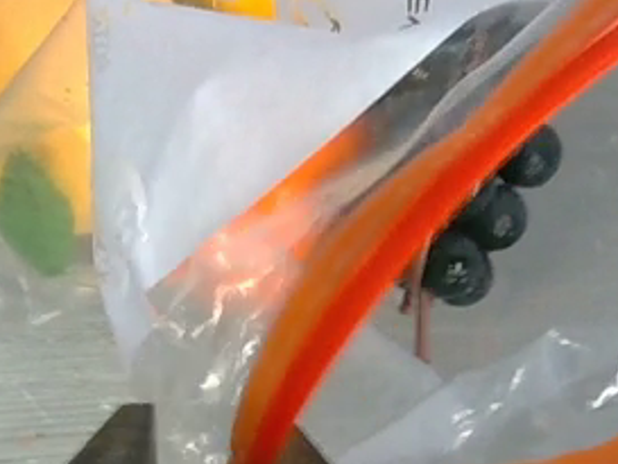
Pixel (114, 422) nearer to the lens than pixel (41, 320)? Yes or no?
yes
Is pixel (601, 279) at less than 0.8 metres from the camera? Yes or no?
yes
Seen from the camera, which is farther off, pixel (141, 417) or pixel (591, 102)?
pixel (591, 102)
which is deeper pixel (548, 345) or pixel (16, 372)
pixel (548, 345)
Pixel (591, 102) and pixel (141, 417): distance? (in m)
~0.356 metres
